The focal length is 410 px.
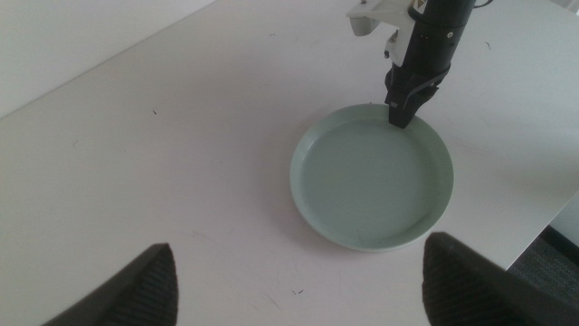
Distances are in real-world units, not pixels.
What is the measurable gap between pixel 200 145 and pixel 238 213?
122mm

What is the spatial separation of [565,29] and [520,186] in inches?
12.62

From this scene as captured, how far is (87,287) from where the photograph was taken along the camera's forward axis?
45.5 centimetres

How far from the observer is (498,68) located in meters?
0.604

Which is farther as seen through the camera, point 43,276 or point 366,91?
point 366,91

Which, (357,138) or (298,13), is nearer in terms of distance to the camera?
(357,138)

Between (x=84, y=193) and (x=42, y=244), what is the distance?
75mm

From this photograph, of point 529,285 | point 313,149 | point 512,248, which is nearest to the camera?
point 529,285

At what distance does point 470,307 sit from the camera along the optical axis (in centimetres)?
9.2

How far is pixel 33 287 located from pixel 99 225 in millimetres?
92

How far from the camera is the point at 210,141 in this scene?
1.849ft

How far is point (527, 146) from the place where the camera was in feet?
1.732

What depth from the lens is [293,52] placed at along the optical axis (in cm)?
66.8

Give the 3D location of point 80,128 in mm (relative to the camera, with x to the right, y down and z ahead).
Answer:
(-297, -50, 588)

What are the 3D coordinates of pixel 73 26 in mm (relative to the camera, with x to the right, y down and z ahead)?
(-302, -191, 578)

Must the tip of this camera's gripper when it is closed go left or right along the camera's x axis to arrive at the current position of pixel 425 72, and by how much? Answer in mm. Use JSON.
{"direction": "right", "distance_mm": 133}

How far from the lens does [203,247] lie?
18.71 inches

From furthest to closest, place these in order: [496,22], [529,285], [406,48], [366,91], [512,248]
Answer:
[496,22] → [366,91] → [512,248] → [406,48] → [529,285]

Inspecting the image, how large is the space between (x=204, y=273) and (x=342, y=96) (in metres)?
0.317

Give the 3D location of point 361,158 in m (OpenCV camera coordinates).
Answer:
(0.093, -0.006, 0.525)

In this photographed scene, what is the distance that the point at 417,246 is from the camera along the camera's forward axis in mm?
462

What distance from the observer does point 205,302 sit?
1.440 ft

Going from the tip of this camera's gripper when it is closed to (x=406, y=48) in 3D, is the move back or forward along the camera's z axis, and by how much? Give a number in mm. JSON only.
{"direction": "forward", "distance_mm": 285}

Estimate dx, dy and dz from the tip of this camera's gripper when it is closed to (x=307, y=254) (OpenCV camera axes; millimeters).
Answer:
(16, 73, 343)

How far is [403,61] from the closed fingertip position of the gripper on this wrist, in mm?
342

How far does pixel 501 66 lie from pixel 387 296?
1.285 feet

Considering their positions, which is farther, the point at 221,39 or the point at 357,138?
the point at 221,39
